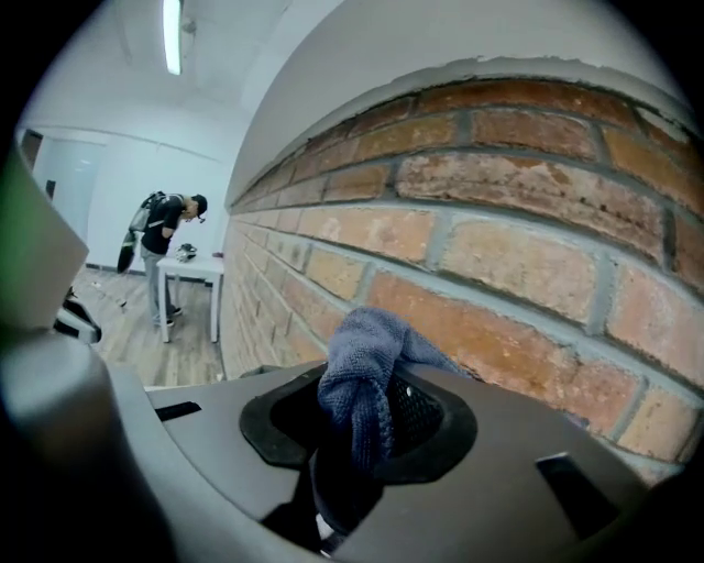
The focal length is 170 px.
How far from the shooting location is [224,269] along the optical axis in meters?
1.246

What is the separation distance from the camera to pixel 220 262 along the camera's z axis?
1.496 meters

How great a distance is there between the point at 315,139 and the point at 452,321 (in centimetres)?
42.5

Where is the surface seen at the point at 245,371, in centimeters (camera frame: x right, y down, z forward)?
(-38.9, 31.3, 46.7)

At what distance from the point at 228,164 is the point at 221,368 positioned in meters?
2.953

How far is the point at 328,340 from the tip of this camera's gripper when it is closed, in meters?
0.092

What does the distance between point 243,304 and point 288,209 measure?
0.410 metres

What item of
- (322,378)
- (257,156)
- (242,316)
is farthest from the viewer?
(242,316)

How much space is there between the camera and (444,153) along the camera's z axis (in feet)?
0.382

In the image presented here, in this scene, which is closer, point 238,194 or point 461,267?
point 461,267

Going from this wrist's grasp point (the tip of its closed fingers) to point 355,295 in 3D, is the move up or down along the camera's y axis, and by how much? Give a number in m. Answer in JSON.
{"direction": "up", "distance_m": 0.038}

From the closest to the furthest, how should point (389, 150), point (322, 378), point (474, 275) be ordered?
1. point (322, 378)
2. point (474, 275)
3. point (389, 150)

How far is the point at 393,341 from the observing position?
92 mm

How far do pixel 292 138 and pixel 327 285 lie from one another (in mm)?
318

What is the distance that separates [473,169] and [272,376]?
191 millimetres

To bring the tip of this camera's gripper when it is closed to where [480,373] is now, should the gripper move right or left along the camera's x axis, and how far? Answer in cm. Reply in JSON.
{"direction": "right", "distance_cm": 8.7}

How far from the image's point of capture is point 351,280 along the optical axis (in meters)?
0.177

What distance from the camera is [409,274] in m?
0.133

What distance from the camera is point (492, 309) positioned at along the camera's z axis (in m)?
0.089

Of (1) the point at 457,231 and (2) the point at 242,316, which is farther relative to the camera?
(2) the point at 242,316

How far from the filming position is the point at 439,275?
4.57 inches

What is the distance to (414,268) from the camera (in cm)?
13.0

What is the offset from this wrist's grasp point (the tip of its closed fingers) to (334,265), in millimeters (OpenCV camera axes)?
(-22, -71, 91)

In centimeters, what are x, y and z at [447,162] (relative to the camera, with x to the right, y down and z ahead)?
(7.5, -10.1, 11.5)

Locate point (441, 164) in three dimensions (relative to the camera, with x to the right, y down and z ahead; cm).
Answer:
(7.1, -10.0, 11.9)

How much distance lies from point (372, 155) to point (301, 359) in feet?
0.951

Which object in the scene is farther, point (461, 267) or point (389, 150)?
point (389, 150)
